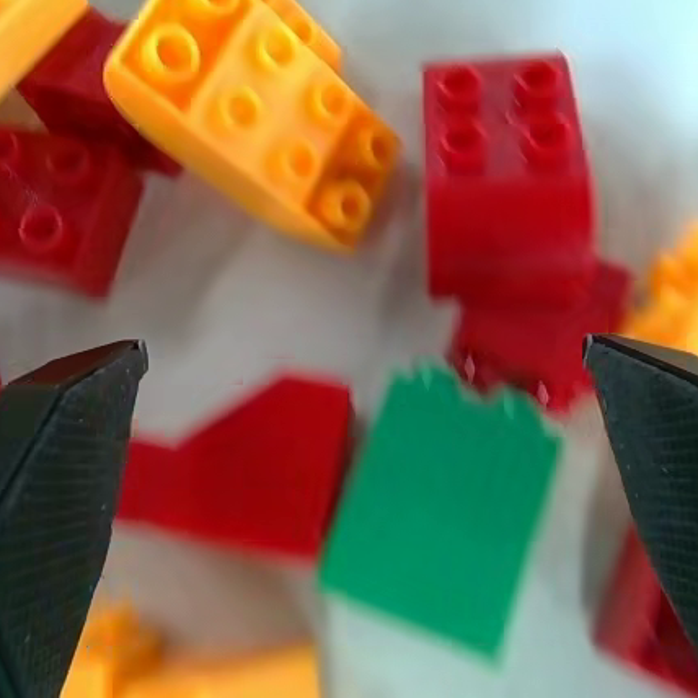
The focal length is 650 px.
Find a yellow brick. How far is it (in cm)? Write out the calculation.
Position in the image: (207, 74)
Edges: (143, 8), (365, 225)
Size in pixels = sqrt((365 - 143)^2 + (225 - 8)^2) = 310 px
Physical size: about 5.4 cm
Depth = focal length * physical size / size in pixels = 650 * 5.4 / 310 = 11.3 cm
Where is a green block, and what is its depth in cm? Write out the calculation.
Position in the image: (447, 490)
Edges: (405, 619), (480, 398)
Size in pixels = sqrt((480 - 405)^2 + (619 - 398)^2) = 233 px
Physical size: about 3.7 cm
Depth = focal length * physical size / size in pixels = 650 * 3.7 / 233 = 10.3 cm
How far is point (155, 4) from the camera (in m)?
0.106
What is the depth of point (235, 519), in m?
0.104
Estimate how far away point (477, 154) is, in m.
0.111
